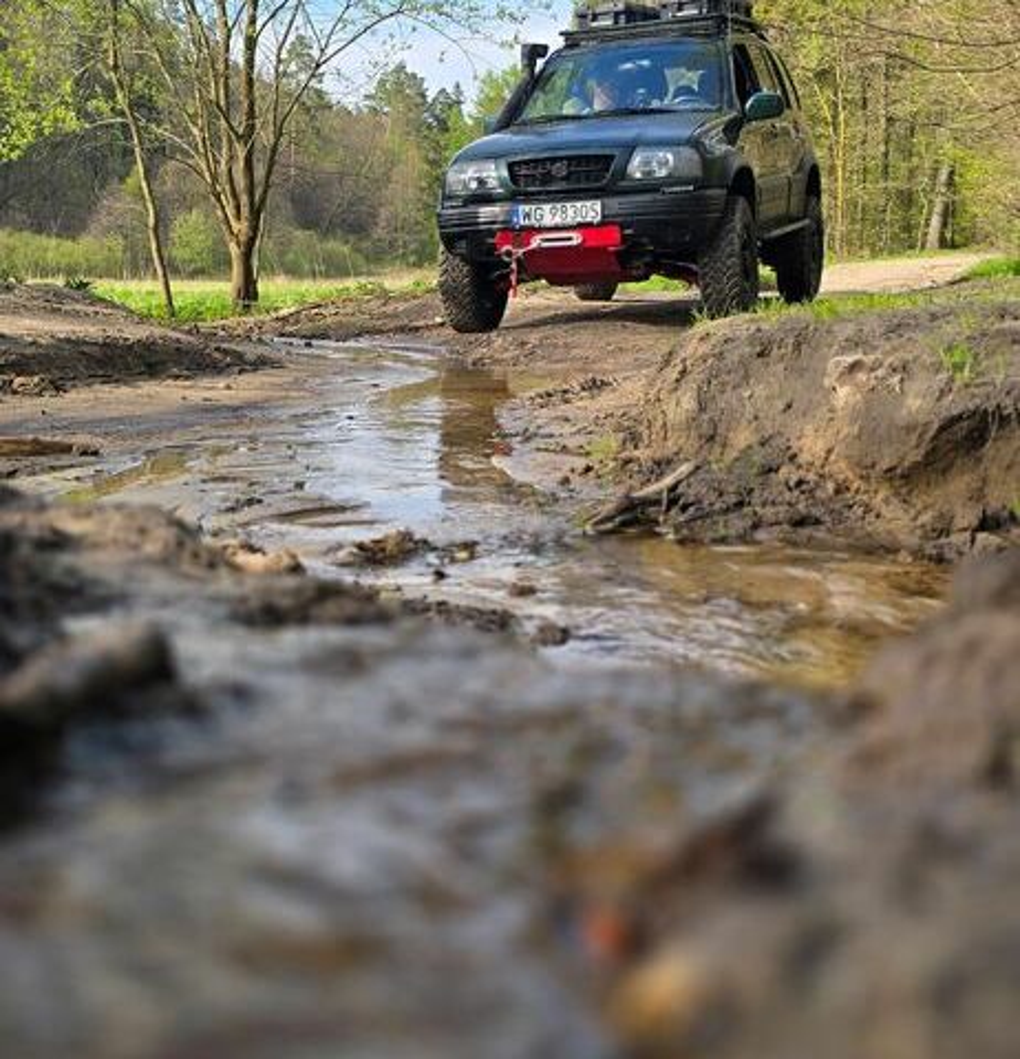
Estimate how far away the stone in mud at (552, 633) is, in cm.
316.2
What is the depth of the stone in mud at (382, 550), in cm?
419.5
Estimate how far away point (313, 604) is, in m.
2.074
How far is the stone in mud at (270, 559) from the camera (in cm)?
305.6
